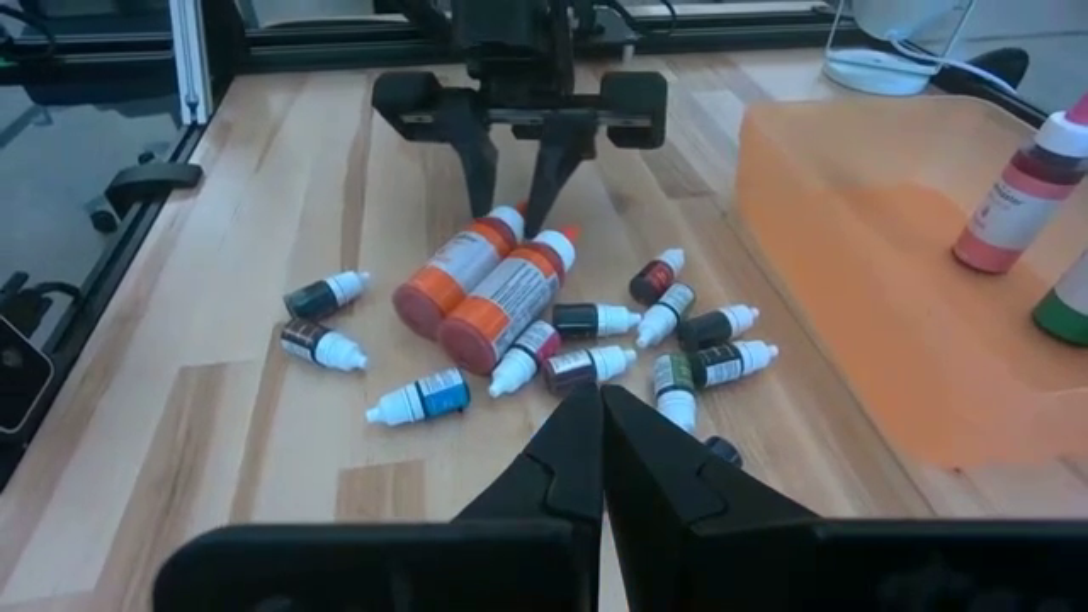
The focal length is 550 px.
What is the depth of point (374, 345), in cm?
30.2
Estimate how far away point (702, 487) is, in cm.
6.5
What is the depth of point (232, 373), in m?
0.29
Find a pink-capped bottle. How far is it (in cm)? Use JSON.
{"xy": [1048, 164], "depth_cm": 30.7}
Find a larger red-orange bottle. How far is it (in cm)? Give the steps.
Pixel: (504, 305)
Opposite edges: (492, 272), (537, 316)
Size in the image = √((537 - 492)² + (316 - 272)²) = 63 px
True size ≈ 3.3 cm
Distance from the camera = focal length × true size / size in the image = 550 × 3.3 / 63 = 28.8 cm
